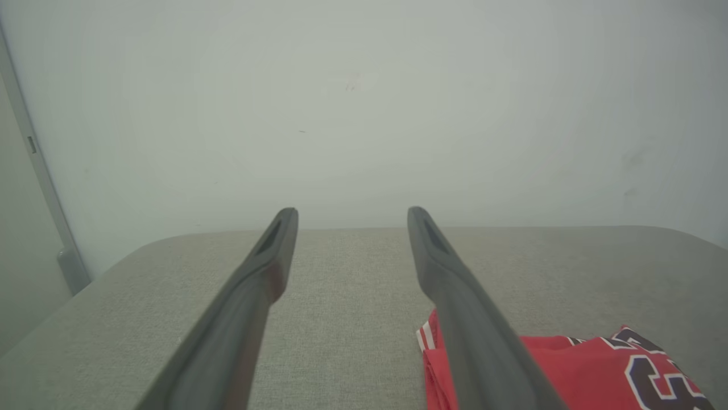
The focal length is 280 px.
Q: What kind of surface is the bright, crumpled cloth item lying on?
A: A grey, fabric-like surface
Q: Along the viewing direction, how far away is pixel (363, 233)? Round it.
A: roughly 50 cm
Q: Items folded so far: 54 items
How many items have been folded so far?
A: So far, 54 items have been folded.
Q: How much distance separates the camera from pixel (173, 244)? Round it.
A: roughly 48 cm
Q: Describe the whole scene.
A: Two grey gripper fingers reach over a broad grey, fabric-like surface with a plain pale wall behind it. A crumpled red cloth item with white and black markings lies at the lower right.
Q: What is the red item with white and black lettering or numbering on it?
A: A piece of clothing, like a sports jersey
